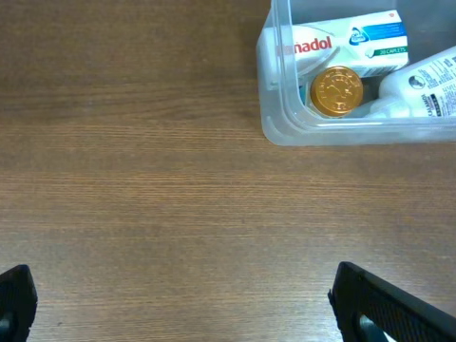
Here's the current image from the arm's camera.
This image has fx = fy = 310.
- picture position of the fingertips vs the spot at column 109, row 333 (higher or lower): higher
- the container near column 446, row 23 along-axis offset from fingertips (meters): 0.274
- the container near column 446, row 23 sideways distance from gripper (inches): 10.4 right
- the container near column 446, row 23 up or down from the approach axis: up
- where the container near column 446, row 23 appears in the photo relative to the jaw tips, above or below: above
